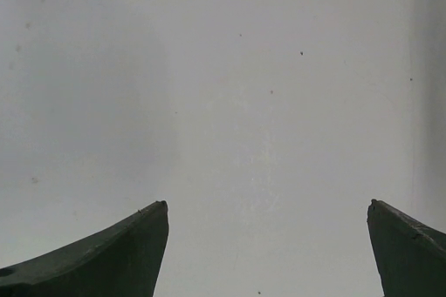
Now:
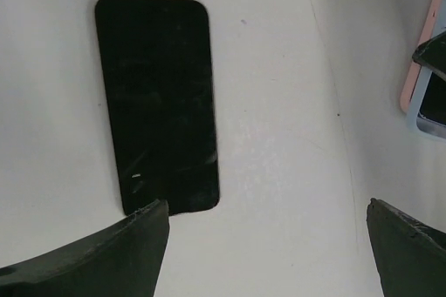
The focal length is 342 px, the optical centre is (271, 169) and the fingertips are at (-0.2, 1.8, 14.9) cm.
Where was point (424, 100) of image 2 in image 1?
out of view
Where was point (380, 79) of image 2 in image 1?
[444, 58]
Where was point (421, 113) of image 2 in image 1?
out of view
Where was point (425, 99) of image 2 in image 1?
out of view
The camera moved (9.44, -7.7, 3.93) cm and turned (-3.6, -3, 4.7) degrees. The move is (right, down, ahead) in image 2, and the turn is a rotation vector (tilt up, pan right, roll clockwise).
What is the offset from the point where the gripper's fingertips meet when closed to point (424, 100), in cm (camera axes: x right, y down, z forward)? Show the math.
In image 1: out of view, so can't triangulate
Depth by eye ~ 28.8 cm
Right of the camera = (x - centre x) * depth / focal length = (424 - 271) * 28.8 / 342 = 12.9 cm
Down from the camera = (y - centre y) * depth / focal length = (100 - 169) * 28.8 / 342 = -5.8 cm
Offset = (right, down, depth) - fingertips = (12.9, -5.8, 28.8) - (-0.2, 1.8, 14.9) = (13.1, -7.6, 13.9) cm
Is that point where the fingertips would close? no
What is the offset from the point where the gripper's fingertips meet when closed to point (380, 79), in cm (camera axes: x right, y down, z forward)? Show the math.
In image 1: (444, 58)
Lens distortion: small
Corrected for the turn = (444, 58) rotated by (3.6, 3, -4.7) degrees = (461, 15)
Parallax in x = 461 - 380 = 81 px
Pixels from centre = 461 - 271 = 190 px
Depth = (focal length * move right - pixels from centre * move ahead) / parallax = (342 * 9.44 - 190 * 3.93) / 81 = (3228.48 - 746.7) / 81 = 2481.78 / 81 = 30.6 cm
Right of the camera = (x - centre x) * depth / focal length = (380 - 271) * 30.6 / 342 = 9.8 cm
Down from the camera = (y - centre y) * depth / focal length = (79 - 169) * 30.6 / 342 = -8.1 cm
Offset = (right, down, depth) - fingertips = (9.8, -8.1, 30.6) - (-0.2, 1.8, 14.9) = (10.0, -9.9, 15.7) cm
Is that point where the fingertips would close? no
